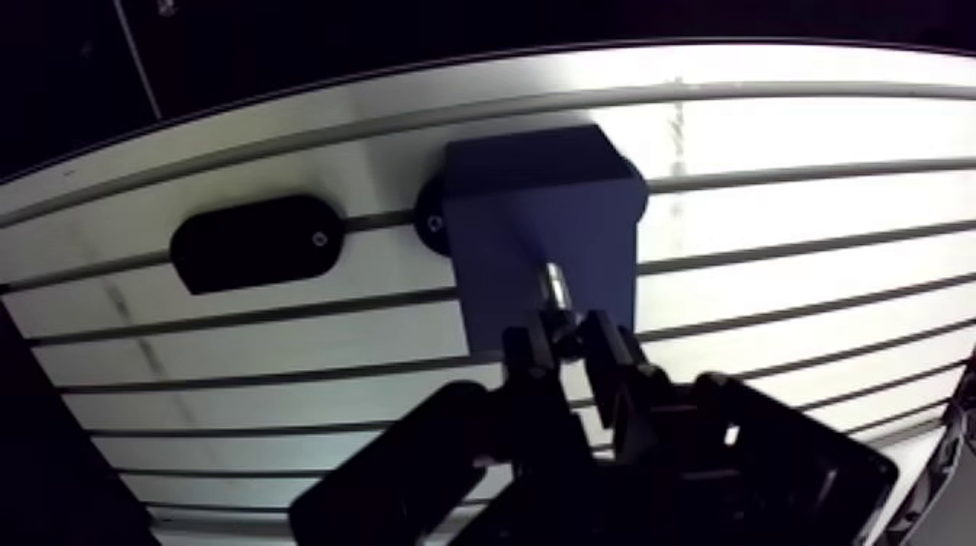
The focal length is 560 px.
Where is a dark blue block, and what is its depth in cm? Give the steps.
Location: (543, 188)
Edges: (450, 249), (635, 225)
Span in the image = √((635 − 450)² + (249 − 225)²) = 187 px
True span ≈ 7.3 cm
Depth = focal length × true span ÷ span in the image = 560 × 7.3 ÷ 187 = 21.9 cm
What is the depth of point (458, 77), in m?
0.248
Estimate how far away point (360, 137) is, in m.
0.266
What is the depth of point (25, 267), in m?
0.301
